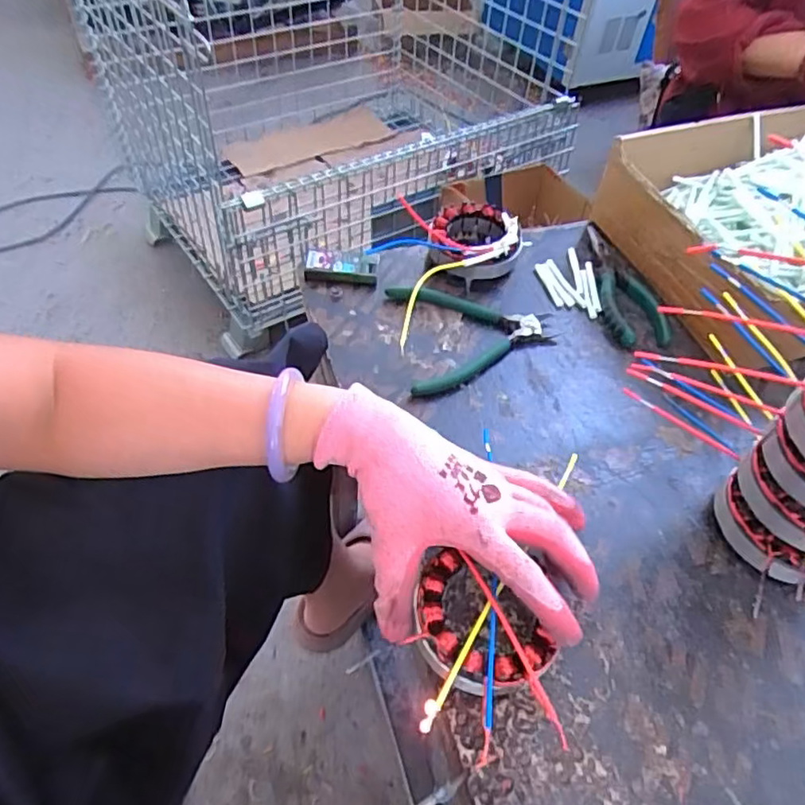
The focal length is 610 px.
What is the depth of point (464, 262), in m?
0.527
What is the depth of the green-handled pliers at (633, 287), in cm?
58.1
